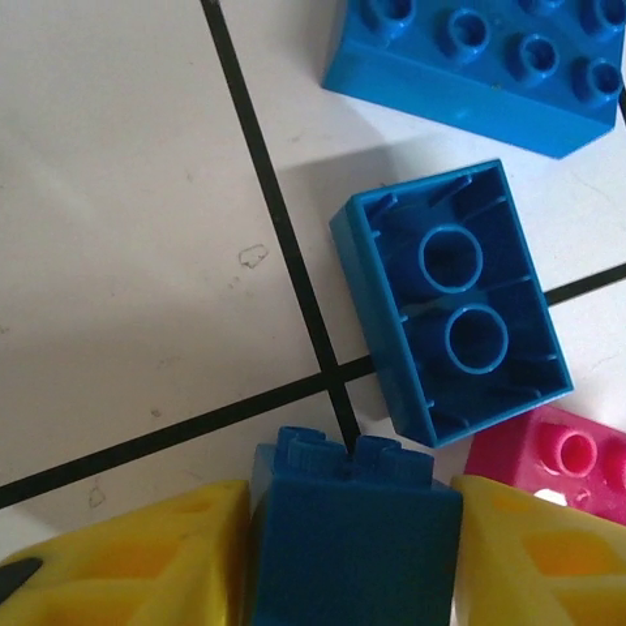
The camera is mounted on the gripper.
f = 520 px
[request] Would a rightward swipe starting at the small blue lego @ x=354, y=535, as seen by the camera, head toward the upturned blue lego @ x=451, y=300?
[reply] yes
[request] Reading the picture like a line of English text, which of the long blue lego @ x=484, y=59 or the small blue lego @ x=354, y=535 would you reach first?
[reply] the small blue lego
